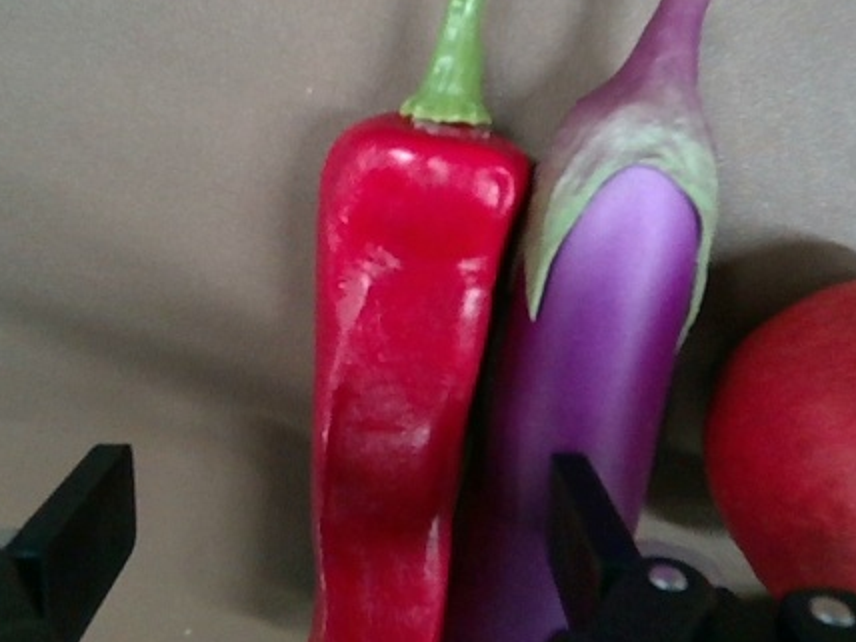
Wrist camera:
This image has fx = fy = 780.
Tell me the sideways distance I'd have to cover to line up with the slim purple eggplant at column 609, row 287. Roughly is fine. 5 centimeters right
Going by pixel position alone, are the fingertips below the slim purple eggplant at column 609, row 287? yes
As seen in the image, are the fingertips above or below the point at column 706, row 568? above
